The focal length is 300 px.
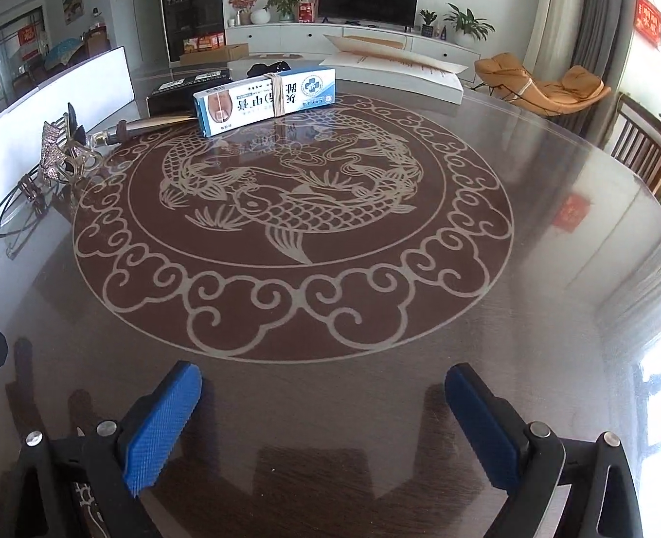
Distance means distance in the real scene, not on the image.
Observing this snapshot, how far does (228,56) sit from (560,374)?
306.2cm

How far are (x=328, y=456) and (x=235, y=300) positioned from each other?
8.2cm

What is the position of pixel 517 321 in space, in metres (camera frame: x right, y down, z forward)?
(0.101, 0.027, 0.137)

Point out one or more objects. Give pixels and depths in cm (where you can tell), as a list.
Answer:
- silver tube (145, 128): 24.7 cm
- rhinestone bow hair clip (58, 155)
- blue-and-white medicine box (264, 98): 24.5 cm
- black box (185, 85): 26.4 cm

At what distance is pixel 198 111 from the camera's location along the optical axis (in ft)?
0.72

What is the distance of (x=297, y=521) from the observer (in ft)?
0.26

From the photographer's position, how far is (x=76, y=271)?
141 mm

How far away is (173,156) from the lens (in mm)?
222

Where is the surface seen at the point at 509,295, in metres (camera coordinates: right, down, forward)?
(0.101, 0.014, 0.147)

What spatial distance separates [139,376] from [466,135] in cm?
34.6

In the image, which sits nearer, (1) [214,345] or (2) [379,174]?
(1) [214,345]

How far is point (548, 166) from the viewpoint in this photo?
0.866 feet

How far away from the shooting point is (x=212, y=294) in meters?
0.14

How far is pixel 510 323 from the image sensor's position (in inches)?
5.35

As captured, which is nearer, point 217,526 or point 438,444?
point 217,526

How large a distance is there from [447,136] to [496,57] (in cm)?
229.0

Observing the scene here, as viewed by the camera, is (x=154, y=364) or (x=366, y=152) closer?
(x=154, y=364)

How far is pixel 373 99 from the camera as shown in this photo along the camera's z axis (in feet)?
1.04
